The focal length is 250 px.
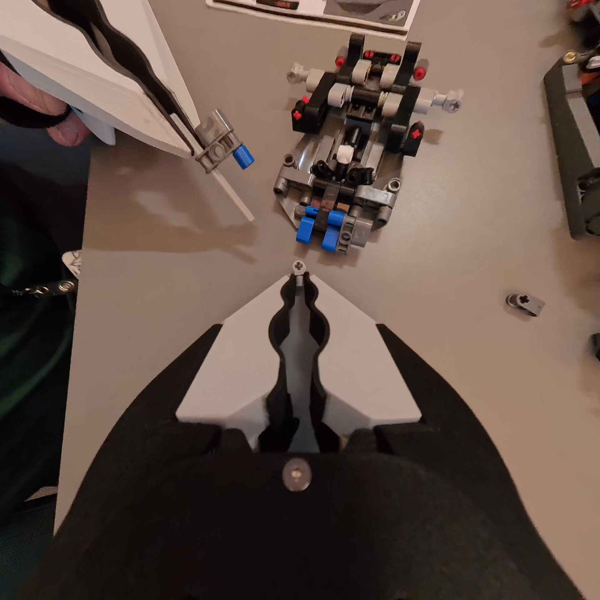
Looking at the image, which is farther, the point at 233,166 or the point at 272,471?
the point at 233,166

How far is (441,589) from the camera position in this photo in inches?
1.46

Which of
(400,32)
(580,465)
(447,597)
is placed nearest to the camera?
(447,597)

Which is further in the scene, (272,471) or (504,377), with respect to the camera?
(504,377)

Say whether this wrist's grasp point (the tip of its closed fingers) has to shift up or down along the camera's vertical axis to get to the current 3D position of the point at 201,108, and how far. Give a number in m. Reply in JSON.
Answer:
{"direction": "up", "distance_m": 0.124}

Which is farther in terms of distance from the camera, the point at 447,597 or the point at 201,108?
the point at 201,108

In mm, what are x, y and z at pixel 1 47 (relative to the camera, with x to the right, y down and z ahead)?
(-105, -89, 89)

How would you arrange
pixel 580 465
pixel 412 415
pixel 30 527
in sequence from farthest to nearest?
pixel 30 527 → pixel 580 465 → pixel 412 415

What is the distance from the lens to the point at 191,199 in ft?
0.58

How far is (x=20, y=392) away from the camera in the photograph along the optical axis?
175mm

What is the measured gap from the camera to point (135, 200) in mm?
184

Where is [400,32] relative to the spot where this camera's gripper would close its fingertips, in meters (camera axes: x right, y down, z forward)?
(0.066, -0.162, 0.014)

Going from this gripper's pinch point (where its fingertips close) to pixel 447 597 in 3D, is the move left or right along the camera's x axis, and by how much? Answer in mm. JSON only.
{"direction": "right", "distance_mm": 21}

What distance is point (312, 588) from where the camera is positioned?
3.7cm

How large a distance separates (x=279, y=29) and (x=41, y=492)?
0.46m

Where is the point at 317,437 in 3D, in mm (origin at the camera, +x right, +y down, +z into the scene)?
(11, 82, 150)

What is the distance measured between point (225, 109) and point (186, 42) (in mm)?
66

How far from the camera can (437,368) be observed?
0.475 ft

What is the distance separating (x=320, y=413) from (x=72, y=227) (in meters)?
0.30

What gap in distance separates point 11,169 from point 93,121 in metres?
0.23

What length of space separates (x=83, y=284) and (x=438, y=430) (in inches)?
9.13

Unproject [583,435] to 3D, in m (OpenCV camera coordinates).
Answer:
(0.148, 0.071, 0.131)

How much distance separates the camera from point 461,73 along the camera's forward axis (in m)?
0.16

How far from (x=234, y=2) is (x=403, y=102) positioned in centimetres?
16.1

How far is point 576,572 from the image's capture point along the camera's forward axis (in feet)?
0.41

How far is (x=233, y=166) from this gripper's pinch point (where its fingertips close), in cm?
9.4

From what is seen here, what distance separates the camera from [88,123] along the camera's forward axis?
5.29 inches
